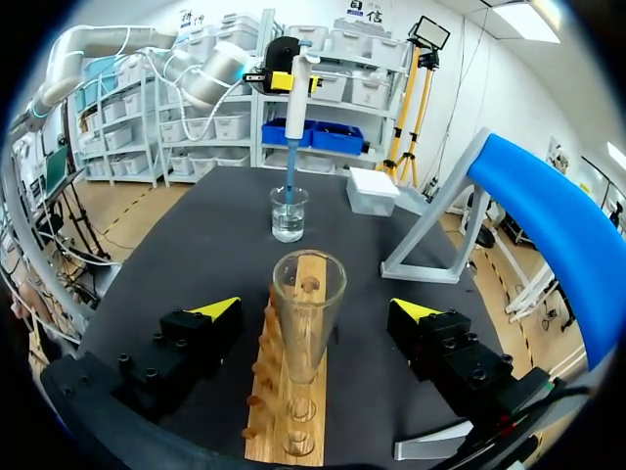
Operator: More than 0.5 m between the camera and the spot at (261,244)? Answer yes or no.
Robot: No
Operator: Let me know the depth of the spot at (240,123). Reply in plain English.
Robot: The spot at (240,123) sits 1.59 m from the camera.
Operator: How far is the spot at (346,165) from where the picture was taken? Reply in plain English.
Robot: The depth of the spot at (346,165) is 2.07 m.
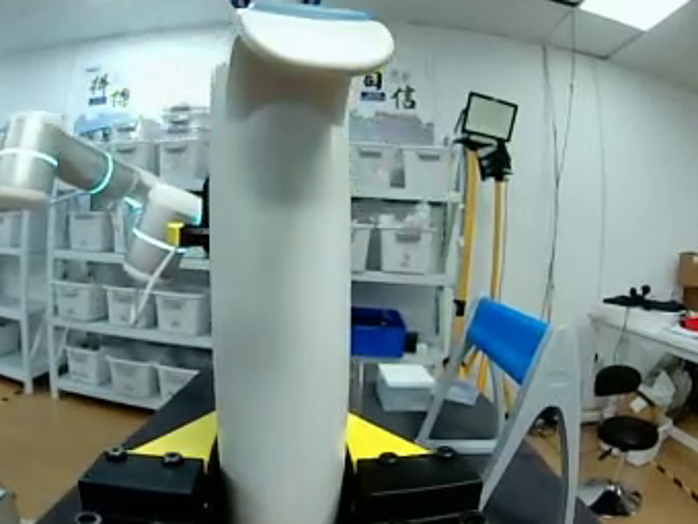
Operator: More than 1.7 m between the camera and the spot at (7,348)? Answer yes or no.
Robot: Yes
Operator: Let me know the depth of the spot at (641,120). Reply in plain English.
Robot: The spot at (641,120) sits 2.72 m from the camera.
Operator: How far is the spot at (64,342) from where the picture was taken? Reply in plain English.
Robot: The depth of the spot at (64,342) is 2.35 m.
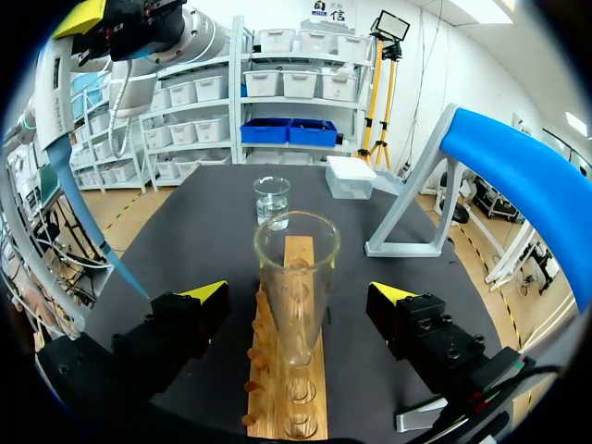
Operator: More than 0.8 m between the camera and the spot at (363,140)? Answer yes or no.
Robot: Yes
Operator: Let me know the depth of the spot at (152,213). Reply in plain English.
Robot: The spot at (152,213) sits 1.59 m from the camera.
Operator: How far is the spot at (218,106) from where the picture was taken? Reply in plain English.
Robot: The depth of the spot at (218,106) is 1.85 m.
